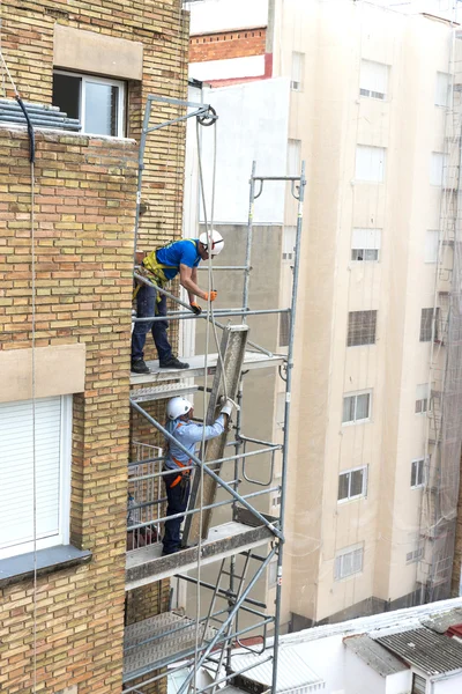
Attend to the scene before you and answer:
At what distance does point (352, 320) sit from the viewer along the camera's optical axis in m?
23.9

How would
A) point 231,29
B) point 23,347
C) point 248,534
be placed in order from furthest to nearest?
point 231,29, point 248,534, point 23,347

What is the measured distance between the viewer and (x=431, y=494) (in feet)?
84.6

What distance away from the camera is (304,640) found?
18141 mm

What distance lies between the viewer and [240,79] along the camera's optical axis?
2178 cm

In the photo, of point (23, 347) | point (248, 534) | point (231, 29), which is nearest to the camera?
point (23, 347)

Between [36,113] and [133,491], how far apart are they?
6.17 m

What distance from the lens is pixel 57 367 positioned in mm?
8867

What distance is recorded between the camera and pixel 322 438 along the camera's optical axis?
76.5ft

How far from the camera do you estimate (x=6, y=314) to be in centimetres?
843

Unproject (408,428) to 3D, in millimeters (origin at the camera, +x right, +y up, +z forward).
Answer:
(4945, -2271, 25328)

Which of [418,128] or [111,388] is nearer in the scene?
[111,388]

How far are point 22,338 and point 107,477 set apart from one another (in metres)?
1.83

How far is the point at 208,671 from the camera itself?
15133mm

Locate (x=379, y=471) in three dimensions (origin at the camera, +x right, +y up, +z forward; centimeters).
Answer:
(415, -347, 2539)

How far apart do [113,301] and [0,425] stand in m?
1.70

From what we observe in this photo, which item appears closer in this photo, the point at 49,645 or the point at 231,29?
the point at 49,645

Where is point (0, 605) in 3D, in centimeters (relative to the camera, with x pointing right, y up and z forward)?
(-217, -243, 856)

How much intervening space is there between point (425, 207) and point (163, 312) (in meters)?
15.1

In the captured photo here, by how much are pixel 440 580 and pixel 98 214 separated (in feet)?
65.6

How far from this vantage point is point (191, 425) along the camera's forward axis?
33.9ft

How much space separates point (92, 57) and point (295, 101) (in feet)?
36.3
